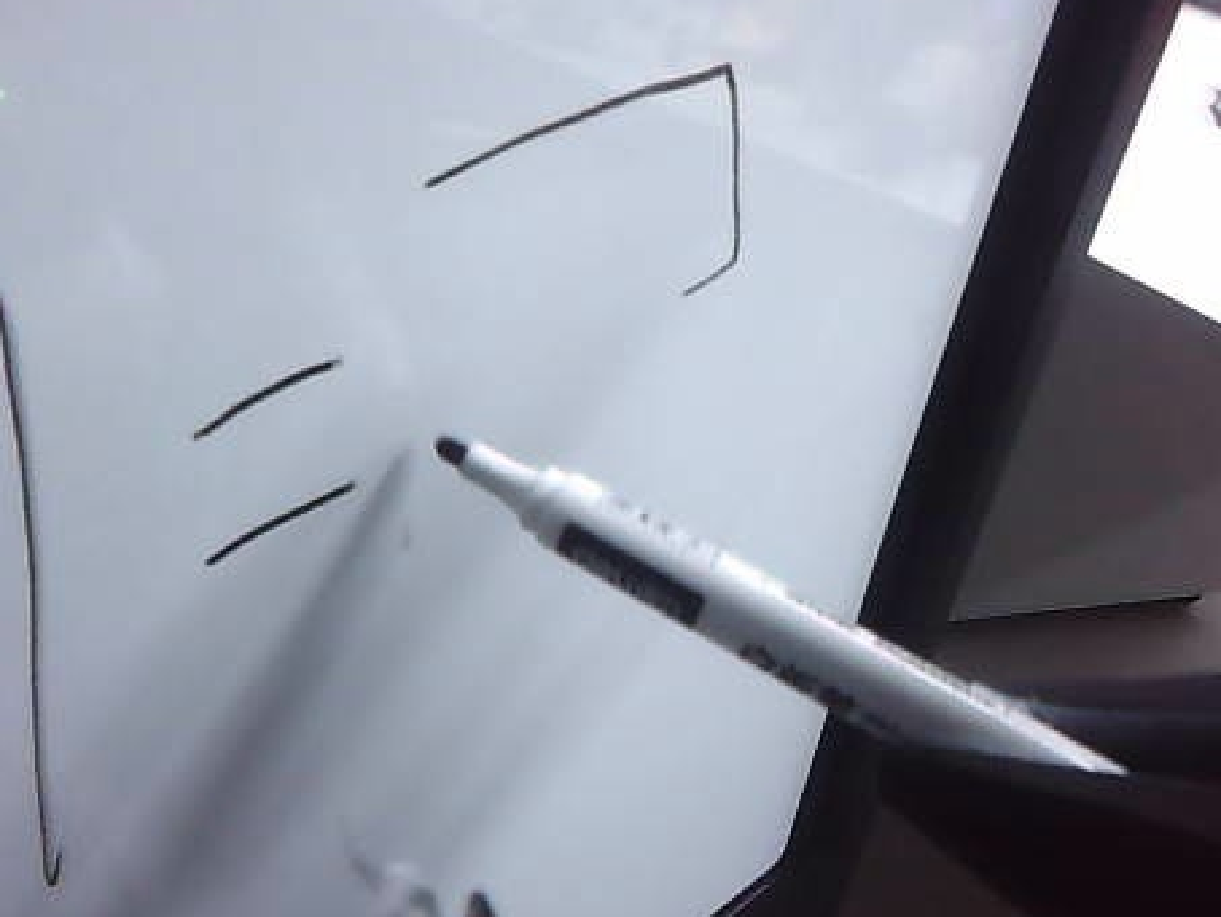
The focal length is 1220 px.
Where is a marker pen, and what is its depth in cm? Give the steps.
Position in the image: (703, 584)
Edge pixels: (439, 454), (1029, 760)
Size in pixels = sqrt((1029 - 439)^2 + (760 - 454)^2) = 665 px
Real size ≈ 11.9 cm
Distance = focal length * real size / size in pixels = 1220 * 11.9 / 665 = 21.8 cm
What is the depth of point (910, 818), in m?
0.201
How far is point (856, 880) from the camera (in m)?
0.549
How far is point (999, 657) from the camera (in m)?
1.593
